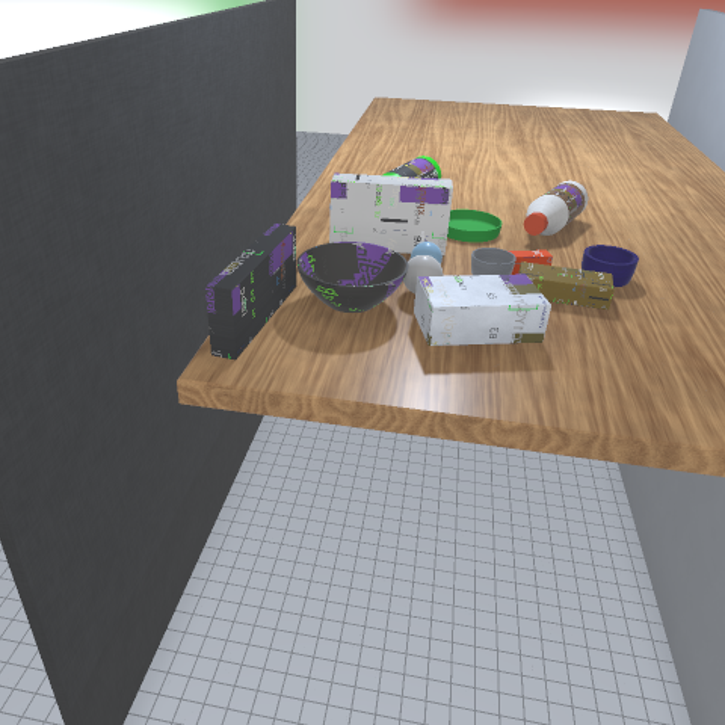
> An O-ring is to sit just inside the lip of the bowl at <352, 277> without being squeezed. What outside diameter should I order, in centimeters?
About 12.1cm
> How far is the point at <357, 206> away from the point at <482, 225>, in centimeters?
About 22.3cm
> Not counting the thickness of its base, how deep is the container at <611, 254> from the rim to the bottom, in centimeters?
About 2.4cm
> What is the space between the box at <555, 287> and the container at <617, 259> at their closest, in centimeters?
About 1.6cm
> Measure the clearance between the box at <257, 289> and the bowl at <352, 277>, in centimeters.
About 1.0cm
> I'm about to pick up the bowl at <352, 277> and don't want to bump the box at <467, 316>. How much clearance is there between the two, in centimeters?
About 1.3cm
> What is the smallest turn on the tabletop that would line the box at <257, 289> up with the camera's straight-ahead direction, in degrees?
About 13 deg
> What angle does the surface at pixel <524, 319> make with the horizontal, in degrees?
About 90 deg
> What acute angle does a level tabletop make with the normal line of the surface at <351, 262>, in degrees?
About 34 deg
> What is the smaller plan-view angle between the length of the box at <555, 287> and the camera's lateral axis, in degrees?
About 15 deg
